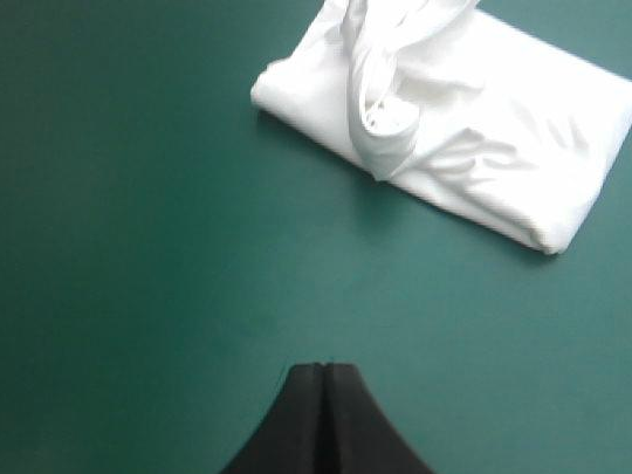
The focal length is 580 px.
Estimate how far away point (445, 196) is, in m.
0.438
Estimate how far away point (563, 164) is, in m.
0.424
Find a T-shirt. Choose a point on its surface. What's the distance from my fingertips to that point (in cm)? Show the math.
Where the fingertips would meet: pixel (320, 405), depth: about 12.2 cm
T-shirt: pixel (490, 151), depth: about 43.1 cm
Ahead = object depth - fingertip depth = 43.1 - 12.2 = 30.9 cm
Right of the fingertips: about 13.0 cm
Down from the fingertips: about -10.8 cm
Distance = sqrt(ahead^2 + right^2 + down^2) = sqrt(30.9^2 + 13.0^2 + (-10.8)^2) = 35.2 cm
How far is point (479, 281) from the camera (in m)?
0.424
